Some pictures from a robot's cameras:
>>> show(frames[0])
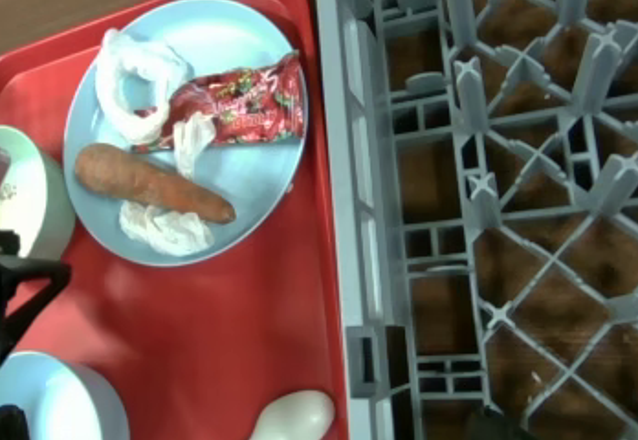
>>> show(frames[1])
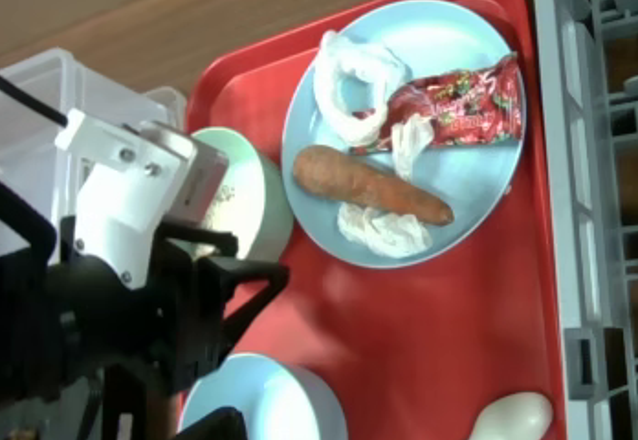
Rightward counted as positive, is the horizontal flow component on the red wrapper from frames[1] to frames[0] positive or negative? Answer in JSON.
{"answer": "negative"}
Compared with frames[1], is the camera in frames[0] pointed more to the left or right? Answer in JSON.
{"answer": "right"}
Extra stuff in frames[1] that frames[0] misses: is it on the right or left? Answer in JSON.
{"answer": "left"}
